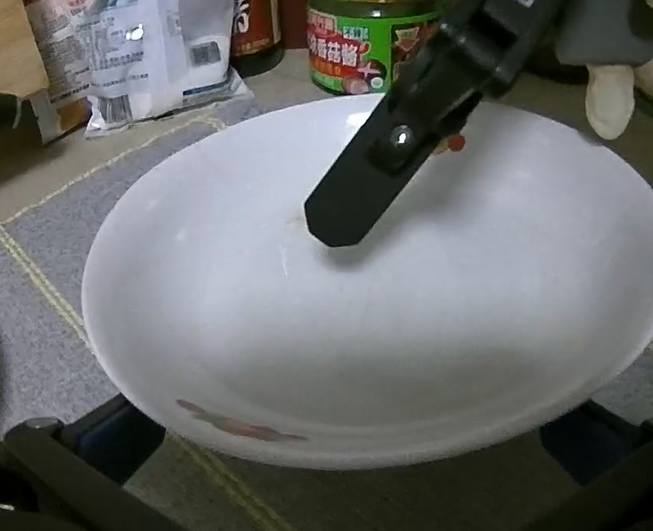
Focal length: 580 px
What is the distance between the camera and the top plate at (375, 287)?
Options: 47.4 cm | 17.7 cm | 29.0 cm | 10.9 cm
17.7 cm
Point (415, 130) and point (352, 86): which one is nearer to the camera?
Options: point (415, 130) | point (352, 86)
point (415, 130)
Under 12 cm from the camera, point (39, 253)?
Options: Yes | No
No
Depth-wise, point (379, 18) or point (240, 167): which comes first?
Options: point (379, 18) | point (240, 167)
point (240, 167)
Is point (358, 277) nearer to the camera than point (219, 50), or the other way round?
Options: point (358, 277) | point (219, 50)
point (358, 277)
how far between point (352, 86) and the top plate at (375, 287)
Options: 21.6 cm | 41.1 cm | 6.0 cm | 11.4 cm
21.6 cm
If you stretched a string from point (219, 50) straight to point (415, 130), how long would it be?
Options: 25.1 cm | 15.2 cm
25.1 cm
